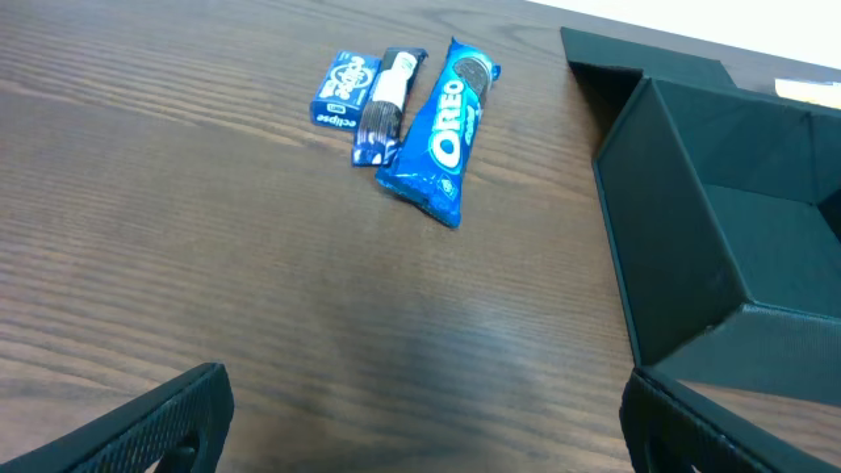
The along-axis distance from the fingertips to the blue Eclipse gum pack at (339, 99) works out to 25.1 cm.
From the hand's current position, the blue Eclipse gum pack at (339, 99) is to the left.
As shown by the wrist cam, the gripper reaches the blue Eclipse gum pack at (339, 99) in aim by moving up.
